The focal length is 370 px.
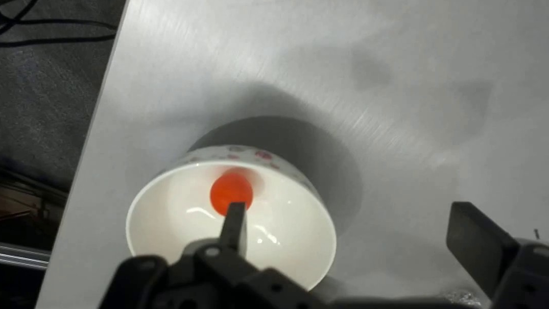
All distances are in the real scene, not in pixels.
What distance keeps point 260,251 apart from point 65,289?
0.27 meters

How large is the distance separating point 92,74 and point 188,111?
1.02 meters

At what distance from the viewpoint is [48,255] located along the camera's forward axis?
1.11 meters

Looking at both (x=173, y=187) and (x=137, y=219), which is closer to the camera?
(x=137, y=219)

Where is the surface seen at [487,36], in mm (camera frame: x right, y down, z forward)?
(162, -90, 289)

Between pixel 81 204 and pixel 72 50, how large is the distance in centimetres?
93.4

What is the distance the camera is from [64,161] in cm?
137.7

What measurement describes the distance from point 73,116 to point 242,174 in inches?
44.96

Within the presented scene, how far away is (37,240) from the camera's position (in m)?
1.44

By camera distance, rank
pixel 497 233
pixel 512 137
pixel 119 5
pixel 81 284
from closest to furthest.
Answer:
pixel 497 233, pixel 512 137, pixel 81 284, pixel 119 5

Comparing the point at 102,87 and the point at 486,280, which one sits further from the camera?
the point at 102,87

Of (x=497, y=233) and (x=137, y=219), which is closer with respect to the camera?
(x=497, y=233)

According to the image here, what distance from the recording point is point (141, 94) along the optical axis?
320 millimetres

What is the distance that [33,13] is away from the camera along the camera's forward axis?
1.08 metres

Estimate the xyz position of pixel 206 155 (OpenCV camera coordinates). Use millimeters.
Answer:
(-50, 0, 278)

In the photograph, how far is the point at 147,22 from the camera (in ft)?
0.94

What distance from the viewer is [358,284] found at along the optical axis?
0.46 meters

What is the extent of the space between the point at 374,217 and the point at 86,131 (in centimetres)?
118.4

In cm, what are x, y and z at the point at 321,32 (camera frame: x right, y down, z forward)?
(3.6, -9.3, 28.9)

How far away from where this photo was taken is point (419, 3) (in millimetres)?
276

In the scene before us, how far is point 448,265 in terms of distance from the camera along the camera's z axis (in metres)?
0.44

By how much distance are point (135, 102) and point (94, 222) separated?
0.16 m

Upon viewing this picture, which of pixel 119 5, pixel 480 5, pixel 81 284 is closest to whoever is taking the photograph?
pixel 480 5
